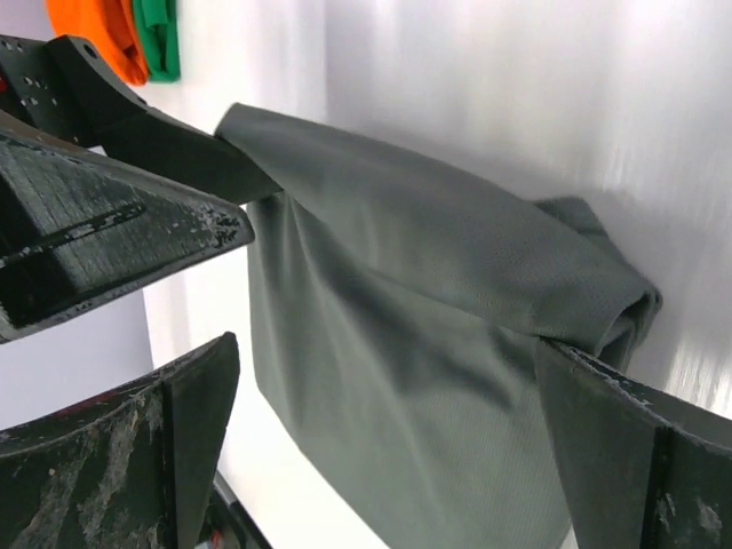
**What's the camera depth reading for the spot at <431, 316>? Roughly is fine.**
8 inches.

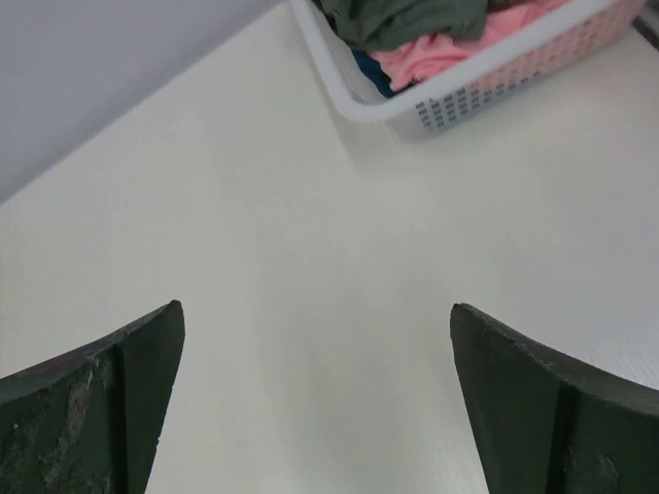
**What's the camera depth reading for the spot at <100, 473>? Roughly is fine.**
4 inches.

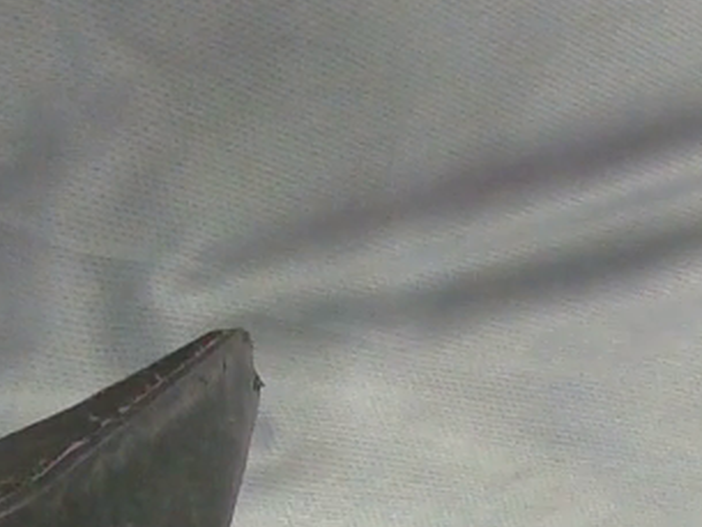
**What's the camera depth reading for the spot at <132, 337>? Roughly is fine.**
8 inches.

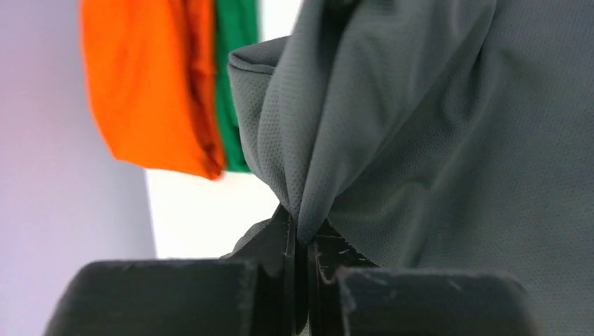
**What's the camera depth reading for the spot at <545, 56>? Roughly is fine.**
5 inches.

